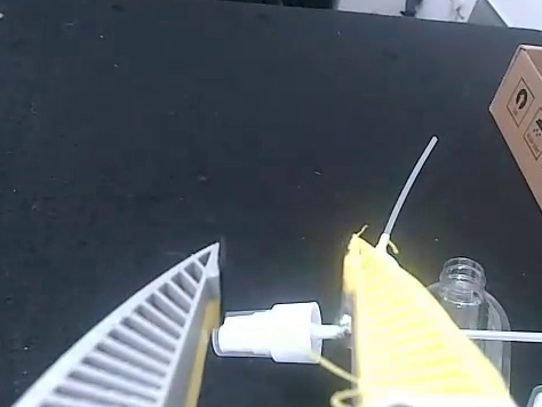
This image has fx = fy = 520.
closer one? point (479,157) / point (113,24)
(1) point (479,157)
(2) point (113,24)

1

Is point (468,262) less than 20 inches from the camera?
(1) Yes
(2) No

1

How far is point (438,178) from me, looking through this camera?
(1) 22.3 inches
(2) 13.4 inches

2

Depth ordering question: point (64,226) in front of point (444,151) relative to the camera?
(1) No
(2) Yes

2

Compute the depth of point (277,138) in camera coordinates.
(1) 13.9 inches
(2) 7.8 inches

1

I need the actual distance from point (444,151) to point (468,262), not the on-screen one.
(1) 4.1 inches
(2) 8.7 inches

1

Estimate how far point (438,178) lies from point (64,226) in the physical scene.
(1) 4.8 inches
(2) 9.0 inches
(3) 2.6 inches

2

